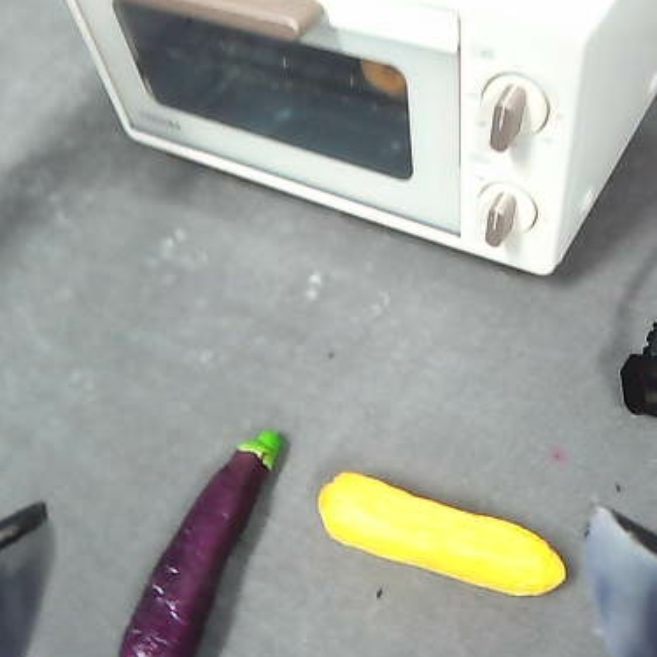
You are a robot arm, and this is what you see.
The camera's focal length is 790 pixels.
Relative to the hand, does the sweet potato fall on the left or right? -> left
Please tell me how far I should go up or down in the gripper frame to center on the sweet potato. -> 17.9 cm down
Would the sweet potato remain out ahead of the end effector after it moves 20 cm forward? (Y/N) -> Y
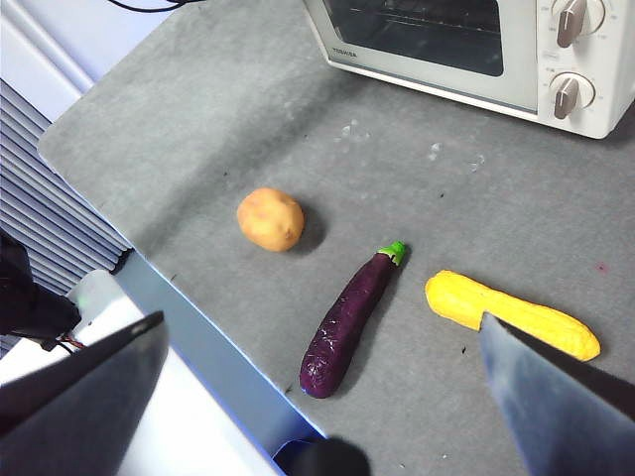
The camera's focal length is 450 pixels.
Relative to the hand, does the tan-orange potato seen at <270, 219> fall on the left or right? -> left
Please tell me how far I should go up or down in the gripper frame to center on the cream-white Toshiba oven. -> 8.7 cm up
Would the cream-white Toshiba oven remain out ahead of the end effector after it moves 60 cm forward? (Y/N) -> N
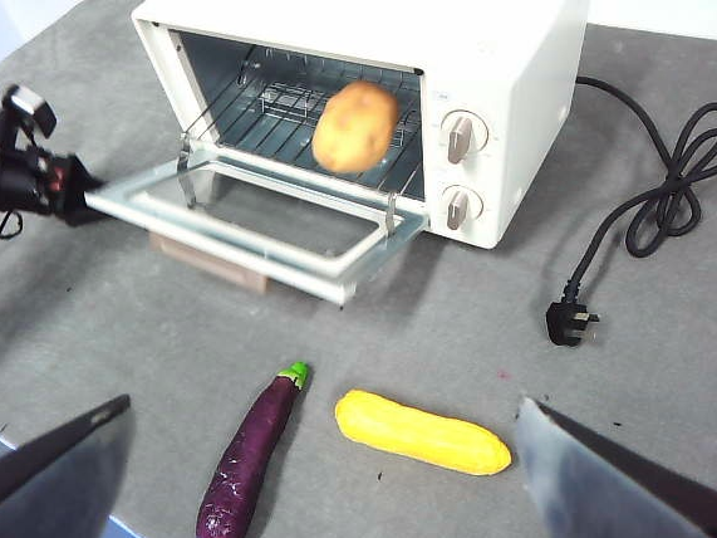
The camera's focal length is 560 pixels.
Relative to the hand, does the potato fall on the left or right? -> right
Please tell me how far I should go up or down in the gripper frame to center on the potato. -> 3.7 cm up
Would the potato remain out ahead of the end effector after it moves 50 cm forward? (Y/N) -> N
